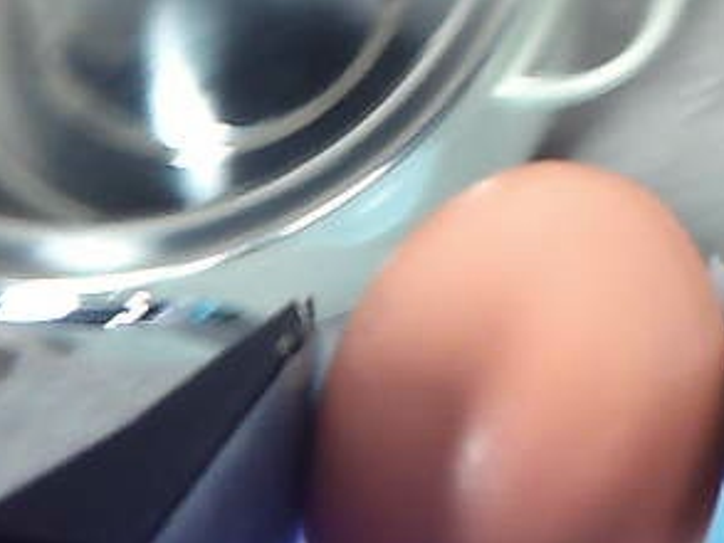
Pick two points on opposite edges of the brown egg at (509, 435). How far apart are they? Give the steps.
True size ≈ 4.2 cm
Endpoints: (322, 409), (721, 466)
Apparent size = √((721 − 322)² + (466 − 409)²) = 403 px
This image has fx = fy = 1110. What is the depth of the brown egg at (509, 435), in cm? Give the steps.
Depth = focal length × true size ÷ apparent size = 1110 × 4.2 ÷ 403 = 11.6 cm
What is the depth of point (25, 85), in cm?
36.7
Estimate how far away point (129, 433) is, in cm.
9.5
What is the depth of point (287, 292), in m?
0.30
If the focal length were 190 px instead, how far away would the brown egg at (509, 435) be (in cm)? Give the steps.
Depth = focal length × true size ÷ apparent size = 190 × 4.2 ÷ 403 = 2.0 cm
